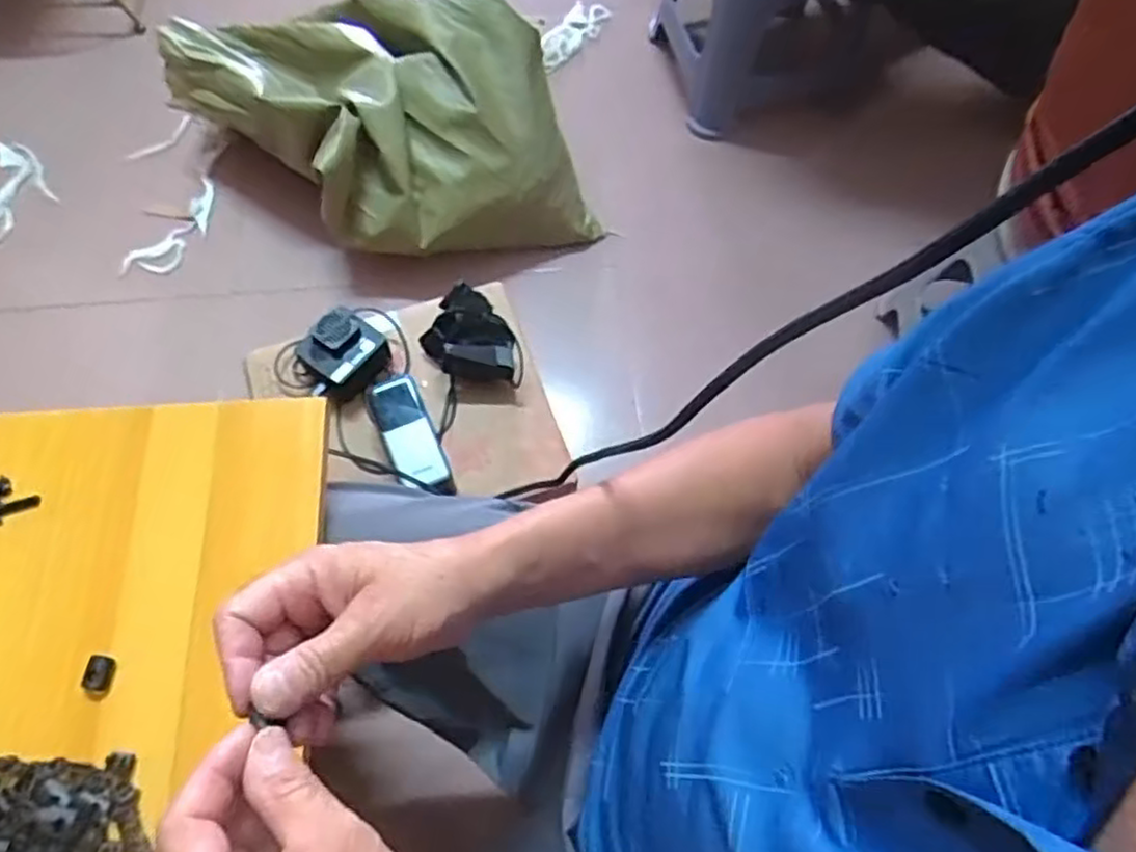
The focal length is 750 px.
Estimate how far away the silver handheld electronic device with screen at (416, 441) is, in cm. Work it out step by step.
Edges: (396, 377), (444, 494)
True span ≈ 13.2 cm
Span in pixels = √((444 − 396)² + (494 − 377)²) = 126 px
Distance from the camera = focal length × true span / span in pixels = 750 × 13.2 / 126 = 78.6 cm
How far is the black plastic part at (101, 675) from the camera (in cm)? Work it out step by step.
Edges: (105, 655), (91, 696)
True span ≈ 2.7 cm
Span in pixels = √((105 − 91)² + (696 − 655)²) = 43 px
Distance from the camera = focal length × true span / span in pixels = 750 × 2.7 / 43 = 47.1 cm
